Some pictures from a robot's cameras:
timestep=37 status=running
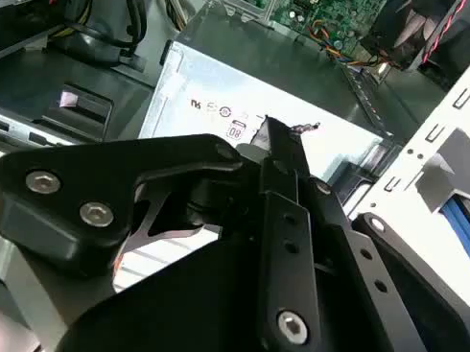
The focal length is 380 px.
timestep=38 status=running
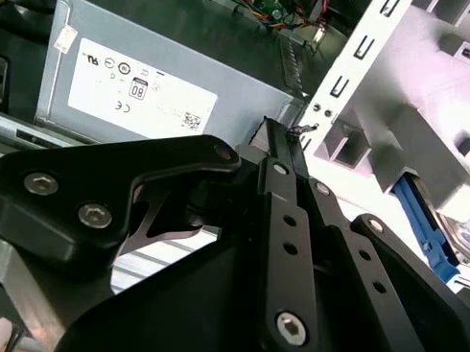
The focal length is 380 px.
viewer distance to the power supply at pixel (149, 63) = 20.5 centimetres.
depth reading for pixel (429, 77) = 34.7 centimetres.
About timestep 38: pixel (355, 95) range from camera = 36.3 centimetres.
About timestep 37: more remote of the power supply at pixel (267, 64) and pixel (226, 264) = The power supply at pixel (267, 64).
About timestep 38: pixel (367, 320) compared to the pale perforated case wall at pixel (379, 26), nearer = Pixel (367, 320).
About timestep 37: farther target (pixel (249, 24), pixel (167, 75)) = Pixel (249, 24).
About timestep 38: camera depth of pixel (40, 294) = 6.9 centimetres.
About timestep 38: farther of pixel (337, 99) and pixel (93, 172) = Pixel (337, 99).
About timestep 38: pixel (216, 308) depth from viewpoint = 7.1 centimetres.
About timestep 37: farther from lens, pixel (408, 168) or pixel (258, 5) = Pixel (258, 5).
